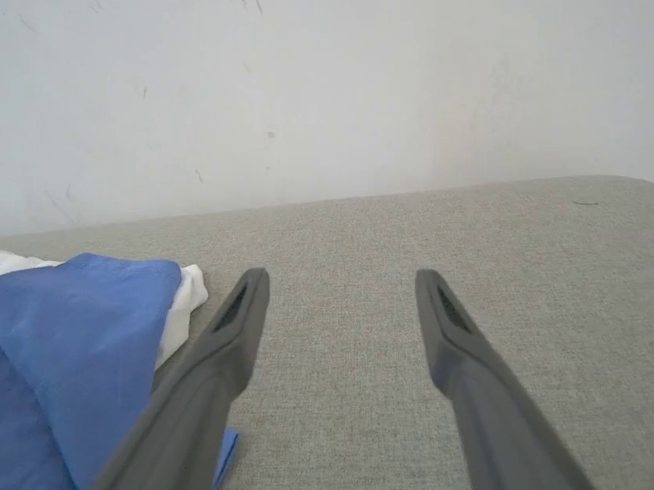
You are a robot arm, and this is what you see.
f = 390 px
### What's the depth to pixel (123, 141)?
Around 55.0 centimetres

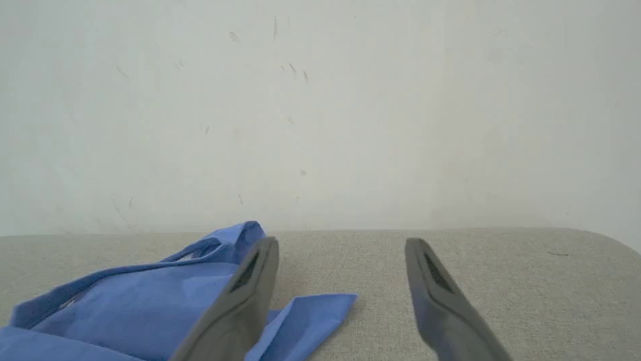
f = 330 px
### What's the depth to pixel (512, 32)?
Around 42.4 centimetres

